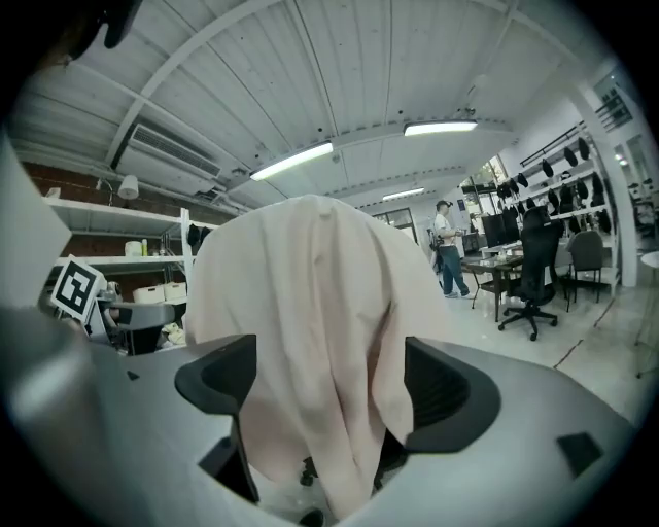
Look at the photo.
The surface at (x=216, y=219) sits 256.7 centimetres from the camera.
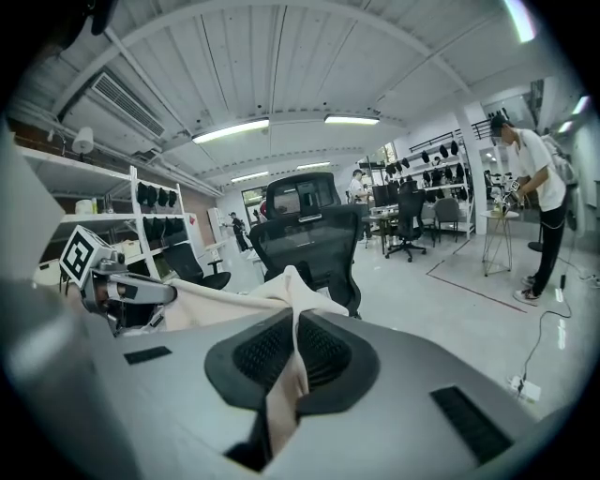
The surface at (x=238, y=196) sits 462.3 centimetres from the camera.
